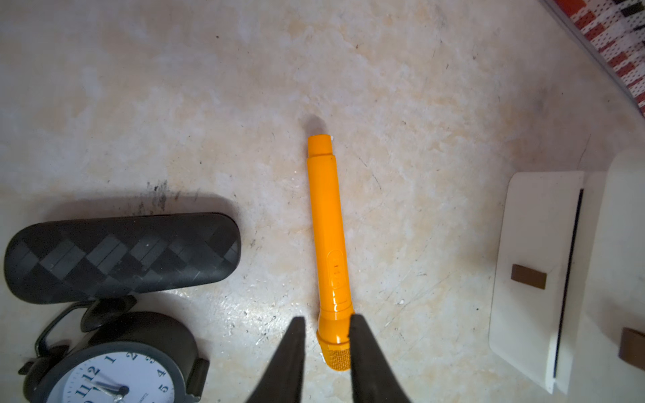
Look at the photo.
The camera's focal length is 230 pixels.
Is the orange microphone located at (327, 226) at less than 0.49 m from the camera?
yes

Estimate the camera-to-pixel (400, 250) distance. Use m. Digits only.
0.296

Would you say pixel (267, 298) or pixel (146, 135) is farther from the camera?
pixel (267, 298)

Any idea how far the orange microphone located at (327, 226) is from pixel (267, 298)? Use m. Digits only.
0.103

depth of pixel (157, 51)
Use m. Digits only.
0.203

